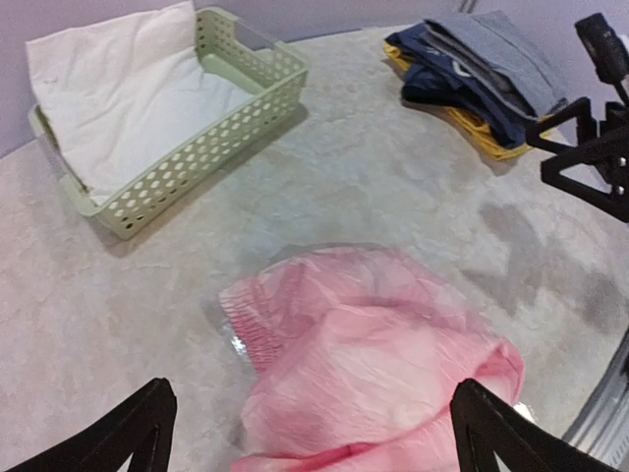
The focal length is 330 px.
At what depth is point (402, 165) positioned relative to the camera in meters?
0.412

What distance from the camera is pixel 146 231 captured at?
12.97 inches

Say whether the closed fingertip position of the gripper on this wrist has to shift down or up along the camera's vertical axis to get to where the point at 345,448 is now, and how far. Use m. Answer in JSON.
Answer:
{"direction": "down", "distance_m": 0.072}

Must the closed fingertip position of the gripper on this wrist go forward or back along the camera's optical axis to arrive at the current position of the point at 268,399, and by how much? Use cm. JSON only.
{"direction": "forward", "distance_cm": 9.5}

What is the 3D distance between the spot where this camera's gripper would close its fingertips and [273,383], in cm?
11.3

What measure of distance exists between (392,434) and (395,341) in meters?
0.058

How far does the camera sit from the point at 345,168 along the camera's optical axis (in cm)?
39.7

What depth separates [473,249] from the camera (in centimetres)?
37.3

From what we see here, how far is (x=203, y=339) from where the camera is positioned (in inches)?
11.50

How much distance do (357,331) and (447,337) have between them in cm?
6.3

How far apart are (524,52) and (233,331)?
0.557m

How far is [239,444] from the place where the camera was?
254 mm

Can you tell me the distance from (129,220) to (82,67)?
205 mm

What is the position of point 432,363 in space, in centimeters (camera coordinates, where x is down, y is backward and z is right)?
(8.3, -19.0, 7.6)

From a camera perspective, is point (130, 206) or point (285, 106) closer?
point (130, 206)

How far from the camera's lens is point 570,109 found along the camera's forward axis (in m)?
0.233

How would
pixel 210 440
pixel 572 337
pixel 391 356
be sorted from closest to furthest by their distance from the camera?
pixel 391 356 < pixel 210 440 < pixel 572 337

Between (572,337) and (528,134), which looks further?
(572,337)

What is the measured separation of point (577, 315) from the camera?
0.353 metres

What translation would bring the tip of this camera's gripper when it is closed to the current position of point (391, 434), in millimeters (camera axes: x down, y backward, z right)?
(64, -72, 46)

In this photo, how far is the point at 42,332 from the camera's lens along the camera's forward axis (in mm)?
263

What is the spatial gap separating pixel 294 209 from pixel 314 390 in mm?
218

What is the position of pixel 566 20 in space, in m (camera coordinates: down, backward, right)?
(-0.418, -0.438, 0.506)

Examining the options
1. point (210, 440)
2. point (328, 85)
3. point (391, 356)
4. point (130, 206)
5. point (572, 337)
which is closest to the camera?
point (391, 356)

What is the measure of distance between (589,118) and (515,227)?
7.91 inches

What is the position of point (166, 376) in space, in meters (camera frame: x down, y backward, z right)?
(0.135, -0.272, -0.135)

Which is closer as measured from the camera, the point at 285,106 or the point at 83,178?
the point at 83,178
